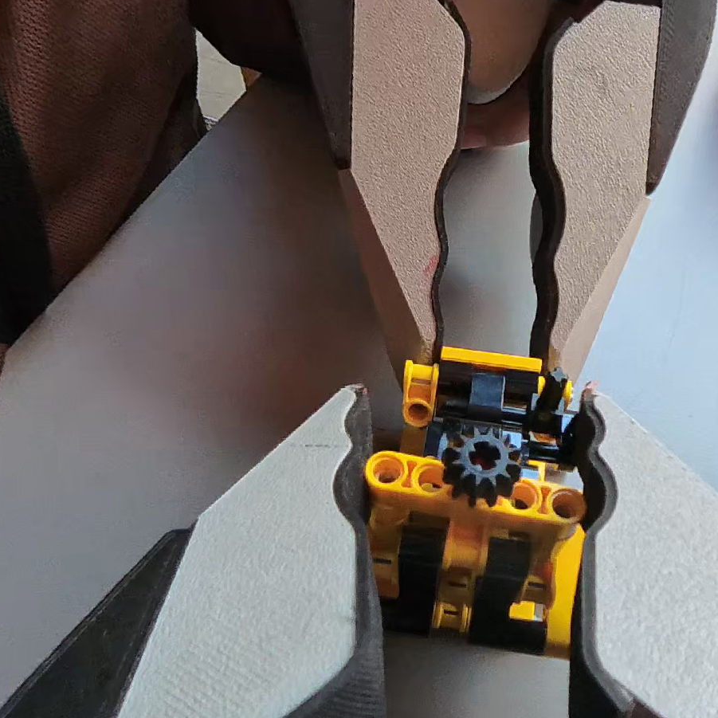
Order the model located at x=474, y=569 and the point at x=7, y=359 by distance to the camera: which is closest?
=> the model located at x=474, y=569
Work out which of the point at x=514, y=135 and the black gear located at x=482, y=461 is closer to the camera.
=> the black gear located at x=482, y=461
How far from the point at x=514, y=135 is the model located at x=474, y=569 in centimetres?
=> 14.5 cm
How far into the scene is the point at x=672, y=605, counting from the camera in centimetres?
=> 7.1 cm
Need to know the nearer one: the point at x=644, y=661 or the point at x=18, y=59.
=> the point at x=644, y=661
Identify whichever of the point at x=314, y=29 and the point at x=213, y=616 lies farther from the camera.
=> the point at x=314, y=29
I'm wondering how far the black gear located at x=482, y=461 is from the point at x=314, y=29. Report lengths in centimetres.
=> 10.2 cm
